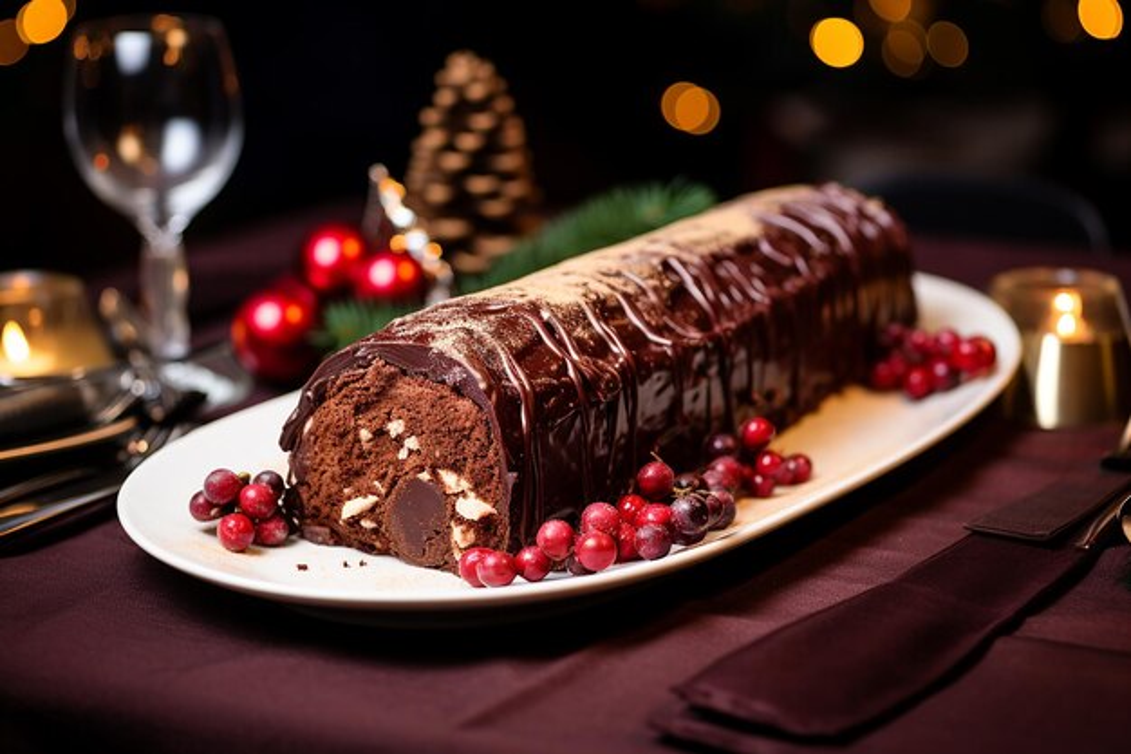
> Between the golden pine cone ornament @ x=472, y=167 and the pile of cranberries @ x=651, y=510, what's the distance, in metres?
0.502 m.
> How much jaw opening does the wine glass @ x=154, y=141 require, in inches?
3.3 in.
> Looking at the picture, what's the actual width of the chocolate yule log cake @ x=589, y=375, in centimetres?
9.2 cm.
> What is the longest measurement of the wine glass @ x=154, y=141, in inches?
6.6 in.
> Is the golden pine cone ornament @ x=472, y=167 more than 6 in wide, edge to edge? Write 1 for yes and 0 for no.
0
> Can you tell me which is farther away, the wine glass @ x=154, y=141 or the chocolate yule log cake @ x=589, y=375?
The wine glass.
